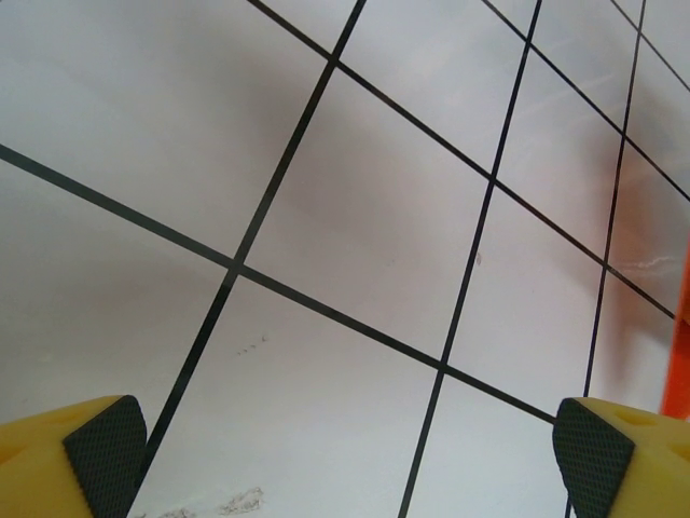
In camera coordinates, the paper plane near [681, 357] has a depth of 10.7 in.
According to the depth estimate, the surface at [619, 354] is 9.9 in from the camera.
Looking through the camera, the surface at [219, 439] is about 5.5 in away.
